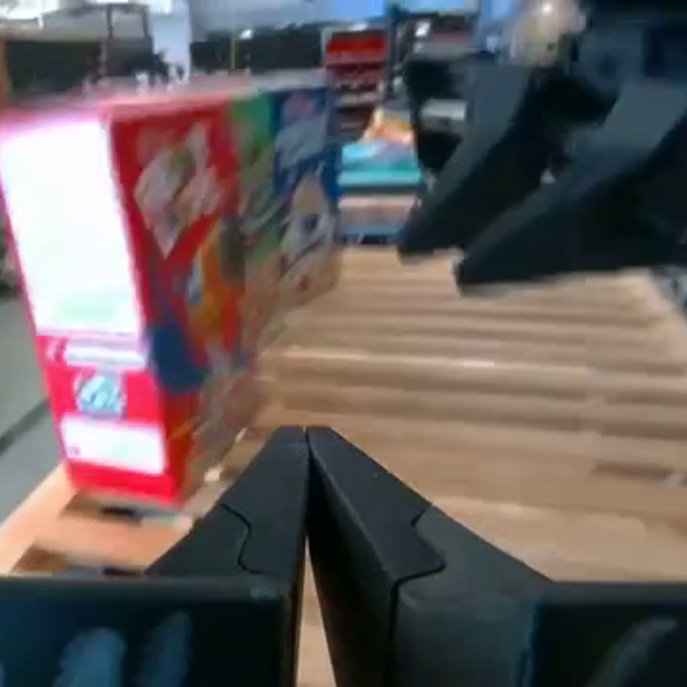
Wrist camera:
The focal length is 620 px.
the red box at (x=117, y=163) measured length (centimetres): 12.2
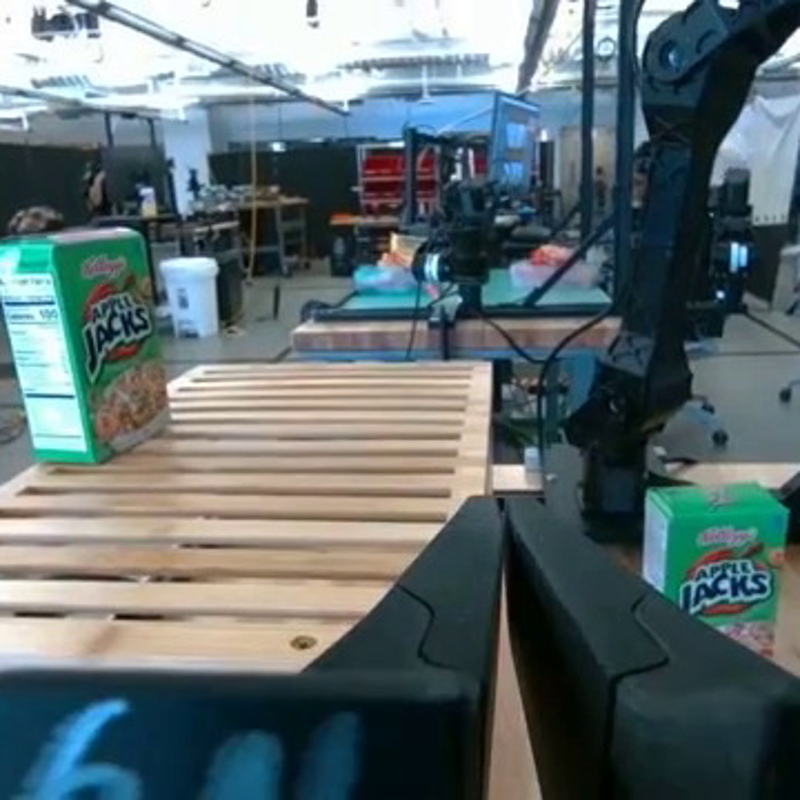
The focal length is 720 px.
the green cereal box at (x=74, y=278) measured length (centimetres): 12.4
